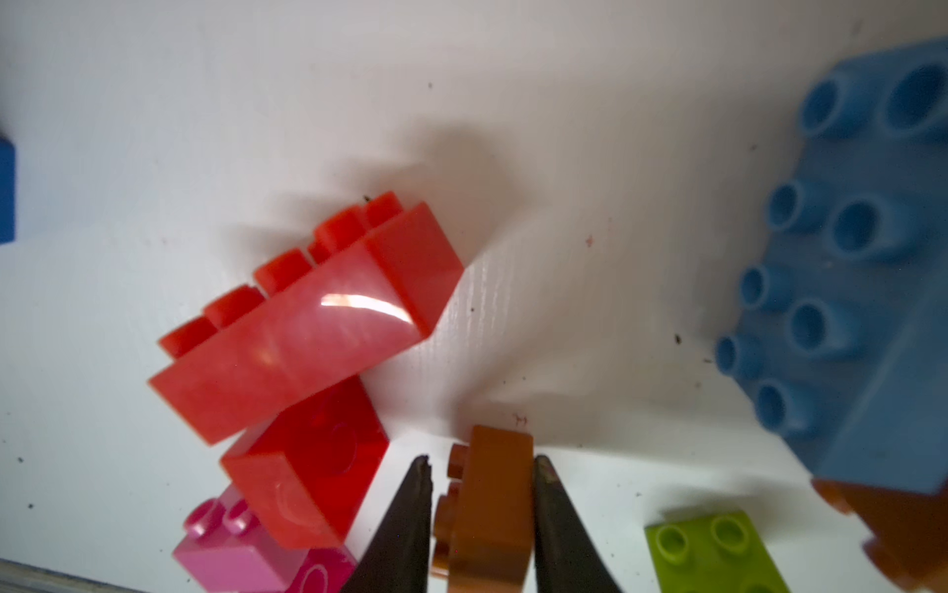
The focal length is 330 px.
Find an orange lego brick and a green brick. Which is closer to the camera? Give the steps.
Orange lego brick: pixel (485, 507), depth ≈ 8.0 cm
Green brick: pixel (709, 552), depth ≈ 10.1 cm
Comparison: 8.0 < 10.1
Closer: orange lego brick
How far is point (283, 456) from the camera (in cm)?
7.8
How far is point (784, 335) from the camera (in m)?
0.066
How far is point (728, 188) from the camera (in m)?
0.073
